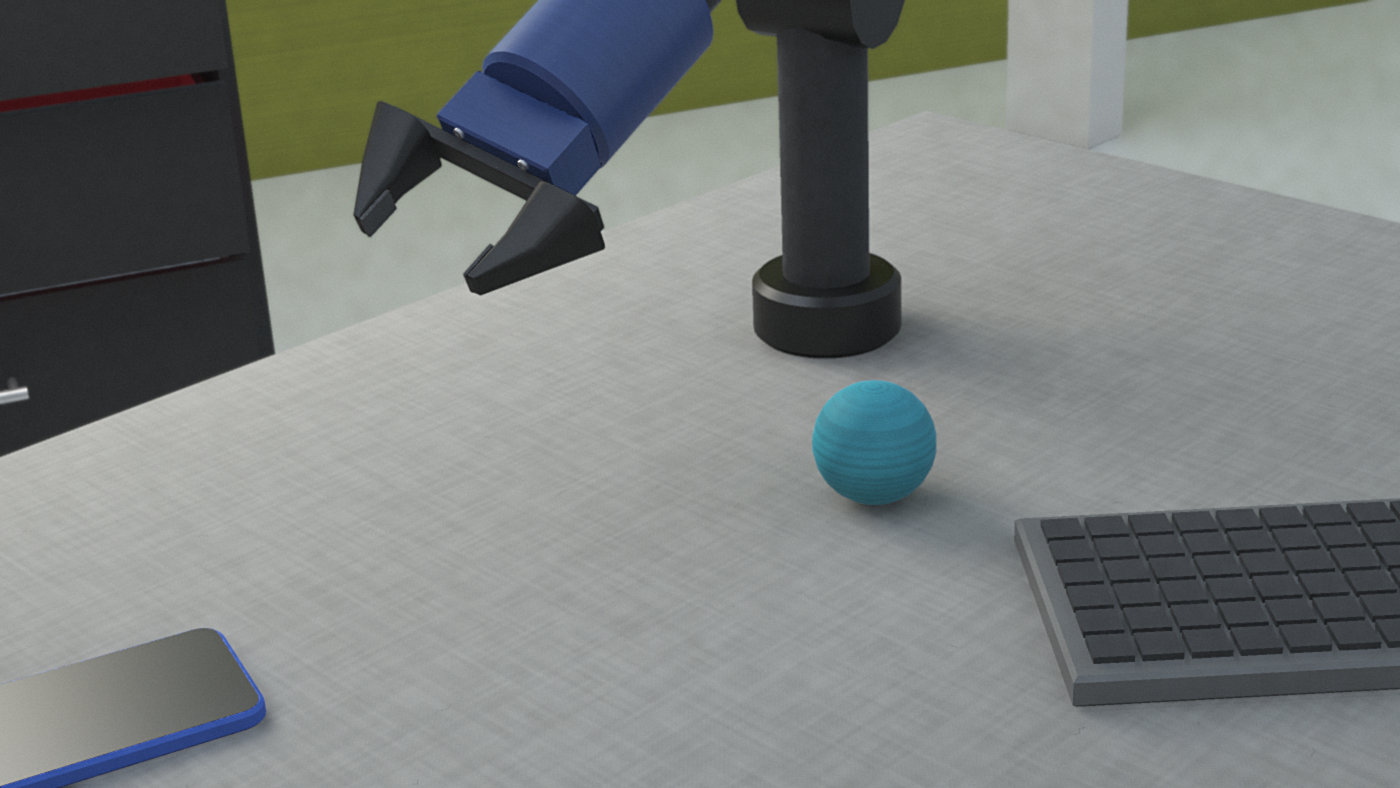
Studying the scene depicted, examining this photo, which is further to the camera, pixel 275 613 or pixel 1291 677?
pixel 275 613

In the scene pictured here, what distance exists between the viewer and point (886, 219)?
4.224ft

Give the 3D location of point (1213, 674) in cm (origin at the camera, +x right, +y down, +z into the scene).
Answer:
(19.6, 10.7, 78.9)

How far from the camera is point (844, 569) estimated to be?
897mm

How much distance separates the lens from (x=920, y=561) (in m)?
0.901

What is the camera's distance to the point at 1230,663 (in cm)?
79.3

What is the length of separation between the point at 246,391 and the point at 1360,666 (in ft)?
1.923

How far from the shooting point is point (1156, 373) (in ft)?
3.498

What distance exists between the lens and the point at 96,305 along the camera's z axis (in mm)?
1788

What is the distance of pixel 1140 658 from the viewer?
2.619ft

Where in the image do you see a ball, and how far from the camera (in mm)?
[874, 442], 916 mm

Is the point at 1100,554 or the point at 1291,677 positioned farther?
the point at 1100,554

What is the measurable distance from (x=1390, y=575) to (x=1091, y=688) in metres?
0.150

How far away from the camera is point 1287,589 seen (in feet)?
2.737

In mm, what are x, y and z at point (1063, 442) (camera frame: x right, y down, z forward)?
(175, 23, 999)

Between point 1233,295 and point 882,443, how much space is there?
0.332 meters

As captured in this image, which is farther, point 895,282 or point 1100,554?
point 895,282

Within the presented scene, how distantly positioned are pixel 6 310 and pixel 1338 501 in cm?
122.4
